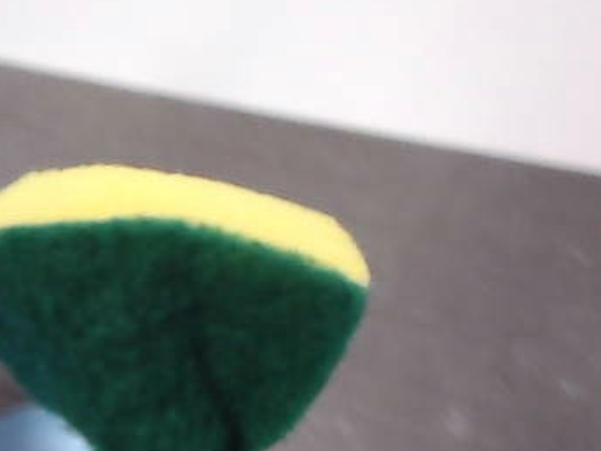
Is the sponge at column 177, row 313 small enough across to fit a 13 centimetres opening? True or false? true
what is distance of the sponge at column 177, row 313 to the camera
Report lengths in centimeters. 10.2 centimetres
